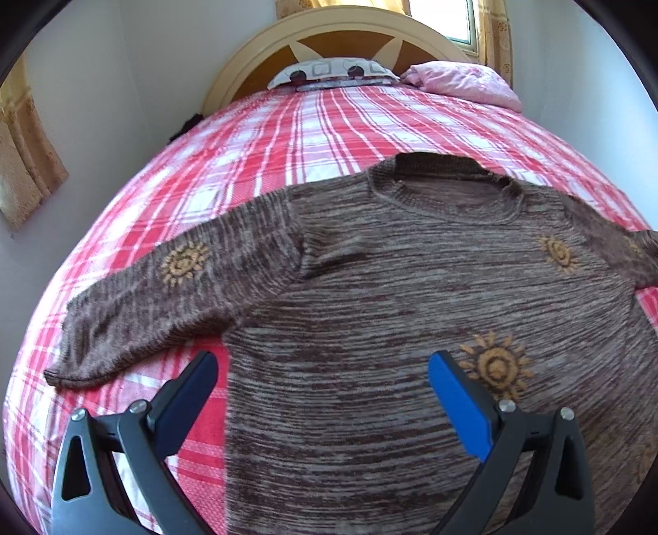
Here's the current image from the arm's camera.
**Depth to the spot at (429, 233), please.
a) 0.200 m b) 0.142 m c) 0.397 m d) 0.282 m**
a

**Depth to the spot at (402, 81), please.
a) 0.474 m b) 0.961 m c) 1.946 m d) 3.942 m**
b

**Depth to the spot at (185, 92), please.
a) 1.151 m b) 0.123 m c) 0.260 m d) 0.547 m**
a

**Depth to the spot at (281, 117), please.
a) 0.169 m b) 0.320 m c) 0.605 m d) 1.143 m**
c

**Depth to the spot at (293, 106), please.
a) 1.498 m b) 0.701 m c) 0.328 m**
b

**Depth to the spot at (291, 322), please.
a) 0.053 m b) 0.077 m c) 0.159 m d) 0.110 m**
c

